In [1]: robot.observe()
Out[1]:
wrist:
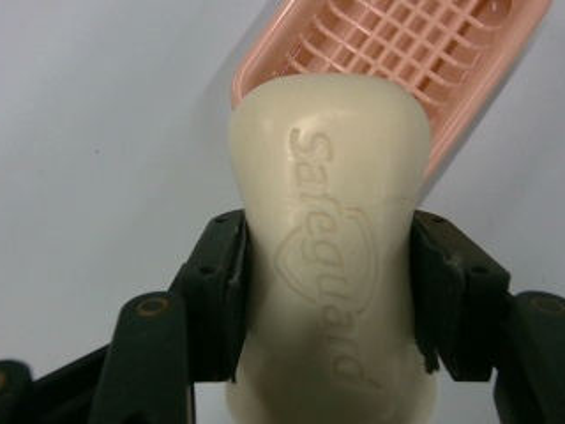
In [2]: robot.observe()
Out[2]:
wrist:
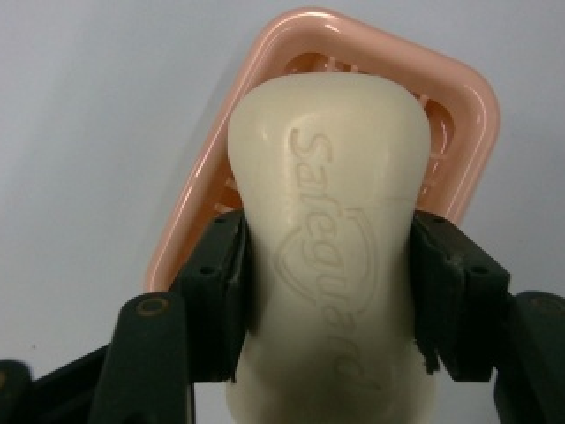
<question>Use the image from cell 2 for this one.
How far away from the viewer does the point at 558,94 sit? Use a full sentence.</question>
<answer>Looking through the camera, the point at 558,94 is about 5.9 inches away.</answer>
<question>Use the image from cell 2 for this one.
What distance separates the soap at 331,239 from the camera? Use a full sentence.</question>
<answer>The z-distance from the camera to the soap at 331,239 is 3.2 inches.</answer>
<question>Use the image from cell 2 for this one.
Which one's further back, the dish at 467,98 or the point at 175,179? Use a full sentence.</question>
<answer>Of the dish at 467,98 and the point at 175,179, the more distant from the viewpoint is the point at 175,179.</answer>
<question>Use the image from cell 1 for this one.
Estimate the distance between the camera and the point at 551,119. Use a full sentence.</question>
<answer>The camera sees the point at 551,119 at a depth of 6.9 inches.</answer>
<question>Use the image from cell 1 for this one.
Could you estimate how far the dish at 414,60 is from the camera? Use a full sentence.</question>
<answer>Seen from the camera, the dish at 414,60 lies at a depth of 6.5 inches.</answer>
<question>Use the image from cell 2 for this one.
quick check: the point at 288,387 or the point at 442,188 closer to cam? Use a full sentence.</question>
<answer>Checking the point at 288,387 against the point at 442,188, the one with less depth is the point at 288,387.</answer>
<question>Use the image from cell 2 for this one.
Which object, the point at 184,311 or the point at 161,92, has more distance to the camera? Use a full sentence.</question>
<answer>Ranking the point at 184,311 and the point at 161,92 by depth, the farther comes out as the point at 161,92.</answer>
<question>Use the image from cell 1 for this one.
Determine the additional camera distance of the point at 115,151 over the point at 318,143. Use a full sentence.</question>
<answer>Along the optical axis, the point at 115,151 is offset behind the point at 318,143 by 4.2 inches.</answer>
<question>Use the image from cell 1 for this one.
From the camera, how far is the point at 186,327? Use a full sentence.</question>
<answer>Seen from the camera, the point at 186,327 lies at a depth of 2.5 inches.</answer>
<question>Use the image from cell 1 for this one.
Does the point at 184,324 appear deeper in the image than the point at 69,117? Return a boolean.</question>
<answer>False</answer>
